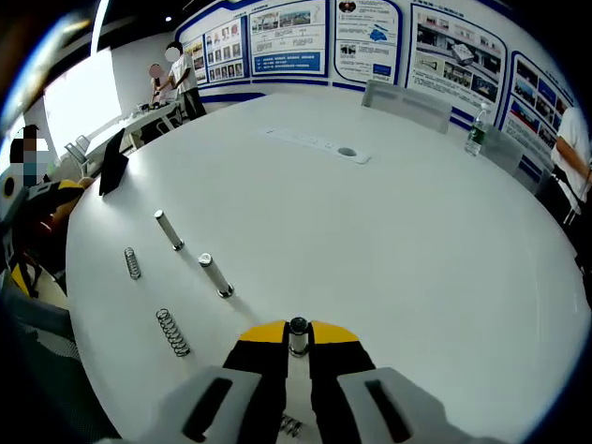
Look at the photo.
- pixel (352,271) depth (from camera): 195mm.
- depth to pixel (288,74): 1942mm.
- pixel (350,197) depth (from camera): 281mm.
